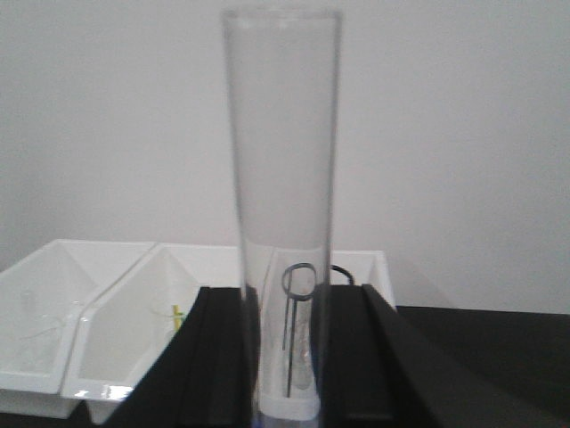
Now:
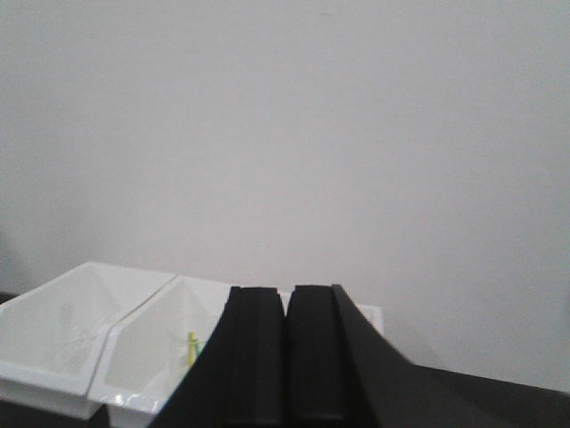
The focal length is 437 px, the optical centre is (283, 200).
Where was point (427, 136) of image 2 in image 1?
[418, 54]
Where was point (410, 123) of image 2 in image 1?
[396, 40]
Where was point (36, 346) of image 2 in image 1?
[3, 341]
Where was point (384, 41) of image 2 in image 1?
out of view
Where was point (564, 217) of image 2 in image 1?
out of view
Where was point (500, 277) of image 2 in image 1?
[506, 203]
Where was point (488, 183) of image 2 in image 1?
[489, 100]
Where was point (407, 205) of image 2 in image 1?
[400, 136]
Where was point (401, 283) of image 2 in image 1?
[400, 222]
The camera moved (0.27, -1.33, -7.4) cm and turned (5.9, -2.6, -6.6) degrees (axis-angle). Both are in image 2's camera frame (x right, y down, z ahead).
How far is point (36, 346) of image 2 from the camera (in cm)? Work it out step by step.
Match in image 1: (3, 341)
Lens distortion: small
Corrected for the turn = (3, 341) rotated by (-5.9, 2.6, 6.6) degrees = (4, 355)
Disparity in x = 4 - 36 = -32 px
Pixels from centre = 4 - 283 = -279 px
Depth = (focal length * move right - pixels from centre * move ahead) / disparity = (437 * 0.27 - (-279) * (-7.4)) / (-32) = (117.99 - 2064.6) / (-32) = -1946.61 / (-32) = 60.8 cm
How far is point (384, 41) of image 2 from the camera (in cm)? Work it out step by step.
Match in image 1: out of view, so can't triangulate
Depth by eye ≈ 63.2 cm
